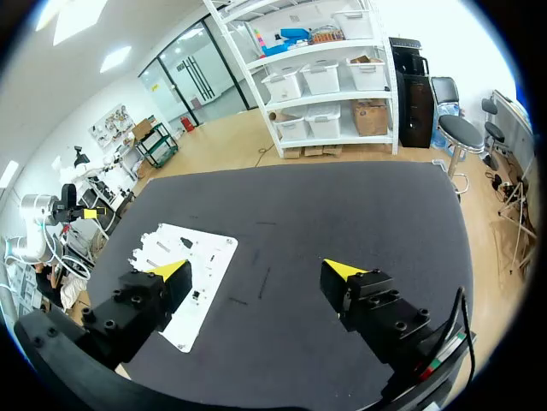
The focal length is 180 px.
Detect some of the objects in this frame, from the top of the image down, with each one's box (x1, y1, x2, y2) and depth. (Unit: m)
1. white plastic bin: [346, 59, 385, 91], 0.846 m
2. white plastic bin: [301, 60, 340, 95], 1.002 m
3. white plastic bin: [262, 67, 302, 102], 1.137 m
4. white metal shelf: [265, 79, 392, 111], 1.003 m
5. brown cardboard box: [351, 98, 388, 136], 1.079 m
6. white plastic bin: [305, 103, 341, 139], 1.244 m
7. white plastic bin: [274, 106, 310, 141], 1.415 m
8. brown cardboard box: [132, 119, 152, 141], 2.597 m
9. white metal shelf: [280, 122, 393, 149], 1.295 m
10. brown cardboard box: [323, 145, 343, 158], 1.398 m
11. brown cardboard box: [304, 146, 323, 157], 1.502 m
12. brown cardboard box: [284, 147, 302, 159], 1.631 m
13. brown cardboard box: [136, 159, 154, 180], 2.968 m

